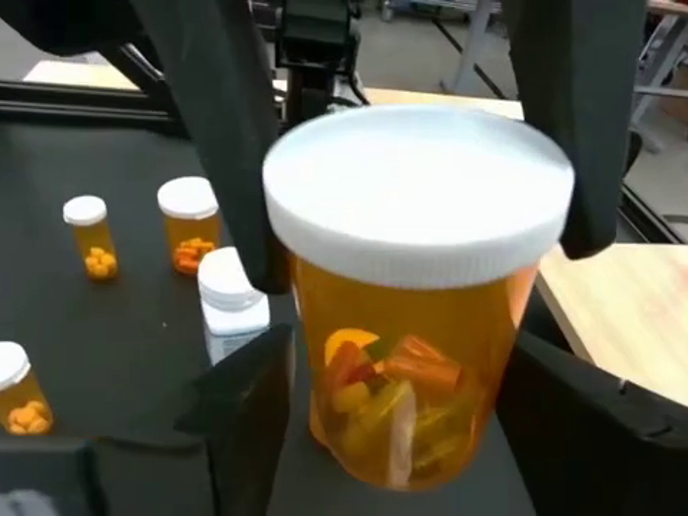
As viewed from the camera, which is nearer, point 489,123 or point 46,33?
point 489,123

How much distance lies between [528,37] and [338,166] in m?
0.05

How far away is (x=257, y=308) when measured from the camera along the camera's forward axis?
27.2 cm

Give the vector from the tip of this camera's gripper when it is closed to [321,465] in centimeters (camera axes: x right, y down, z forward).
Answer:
(-2.4, 10.4, 16.6)

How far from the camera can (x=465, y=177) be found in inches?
2.52

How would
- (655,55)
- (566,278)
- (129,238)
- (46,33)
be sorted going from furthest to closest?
1. (655,55)
2. (129,238)
3. (566,278)
4. (46,33)

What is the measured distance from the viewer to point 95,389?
0.954 ft

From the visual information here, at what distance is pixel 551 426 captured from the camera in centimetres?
7.8

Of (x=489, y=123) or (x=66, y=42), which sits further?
(x=66, y=42)

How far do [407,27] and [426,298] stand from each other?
412.3cm

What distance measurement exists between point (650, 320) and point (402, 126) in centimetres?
34.6

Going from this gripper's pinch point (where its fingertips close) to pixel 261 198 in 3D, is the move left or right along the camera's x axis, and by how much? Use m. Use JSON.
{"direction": "left", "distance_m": 0.023}

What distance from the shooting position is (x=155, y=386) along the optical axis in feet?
0.98

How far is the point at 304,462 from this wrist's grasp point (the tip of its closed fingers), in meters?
0.20

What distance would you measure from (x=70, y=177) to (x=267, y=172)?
46.0 centimetres

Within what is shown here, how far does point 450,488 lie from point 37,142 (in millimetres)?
506

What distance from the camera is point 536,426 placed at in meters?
0.08

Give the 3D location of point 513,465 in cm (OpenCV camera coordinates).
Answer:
(10.7, 13.1, 29.1)

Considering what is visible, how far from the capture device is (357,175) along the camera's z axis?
66 mm

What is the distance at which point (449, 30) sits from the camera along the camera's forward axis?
361.0 centimetres

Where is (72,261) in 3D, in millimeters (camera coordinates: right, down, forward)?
(-217, 3, 368)

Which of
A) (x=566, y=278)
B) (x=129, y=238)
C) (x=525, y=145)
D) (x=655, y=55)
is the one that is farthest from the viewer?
(x=655, y=55)

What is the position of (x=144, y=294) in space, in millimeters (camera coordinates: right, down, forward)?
(-153, 28, 353)

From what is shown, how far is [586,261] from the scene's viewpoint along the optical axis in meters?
0.38

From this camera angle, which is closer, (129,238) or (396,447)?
(396,447)

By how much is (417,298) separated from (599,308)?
0.33 m

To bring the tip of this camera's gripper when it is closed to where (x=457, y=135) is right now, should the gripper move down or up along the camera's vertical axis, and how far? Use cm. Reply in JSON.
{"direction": "up", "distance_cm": 3.8}
